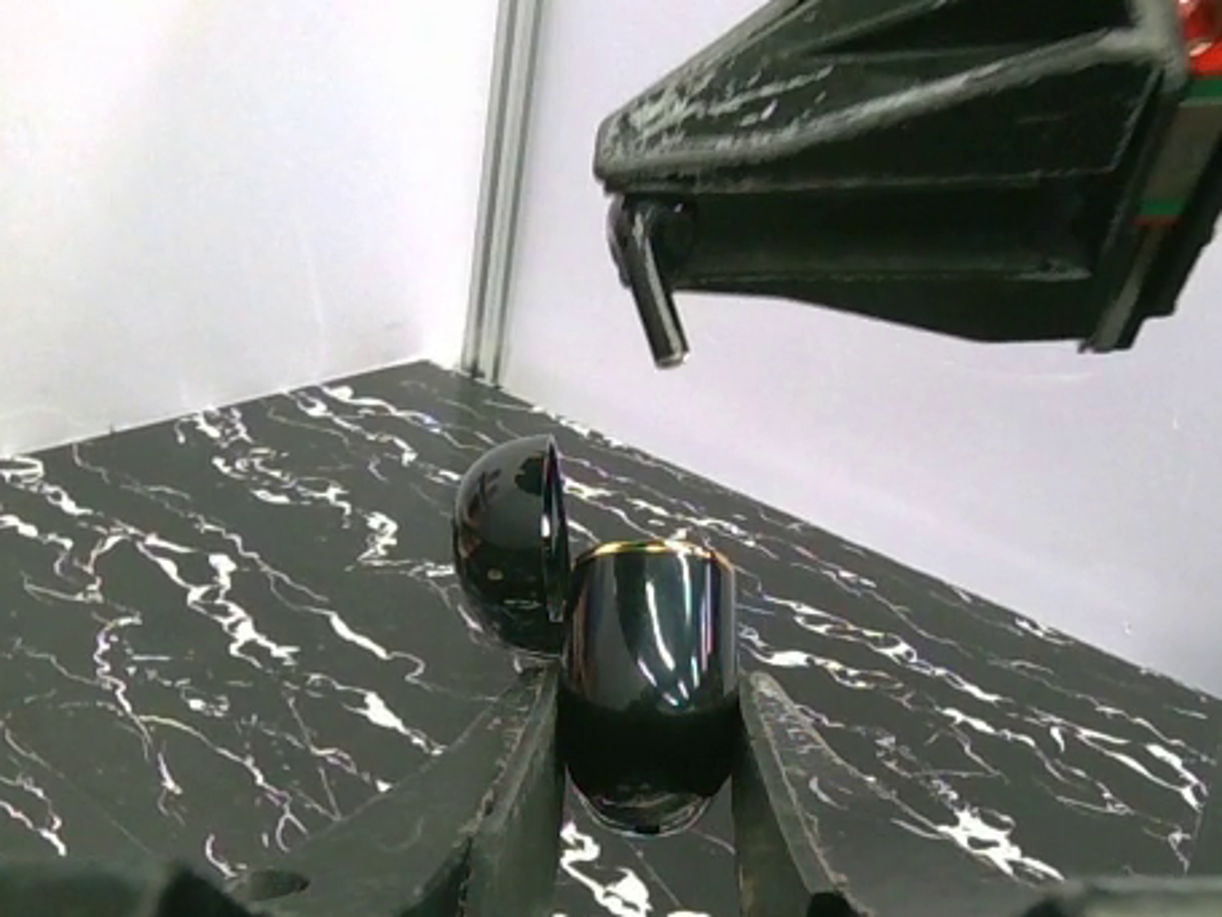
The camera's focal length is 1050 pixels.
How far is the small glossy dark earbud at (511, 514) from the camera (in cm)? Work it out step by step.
True size ~ 2.8 cm
Endpoints: (511, 443), (511, 644)
Size in pixels = 644 - 443 = 201 px
Distance from the camera = focal length * true size / size in pixels = 1050 * 2.8 / 201 = 14.6 cm
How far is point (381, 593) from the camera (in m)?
0.601
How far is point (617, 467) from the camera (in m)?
0.812
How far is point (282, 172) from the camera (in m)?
0.747
